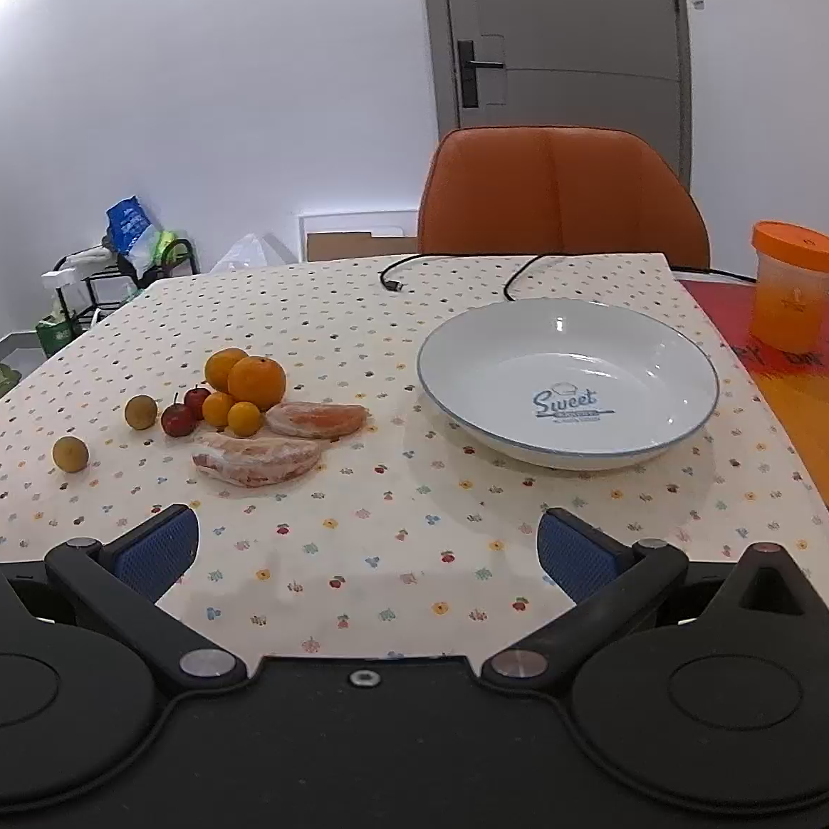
**Question:** Which 3D move takes the orange at (256, 379) to the white bowl at (561, 383), stated as camera left/right, up/down and forward/back distances? Give it in meters. Count right and down and forward as positive.
**Answer:** 0.223, 0.003, -0.007

**Question:** At a 0.03 m opening, is the orange at (256, 379) narrow enough for the gripper fingers? Yes or no?
**Answer:** no

**Question:** relative to the small yellow fruit at (244, 418), is the white bowl at (561, 383) left or right in the picture?
**Answer:** right

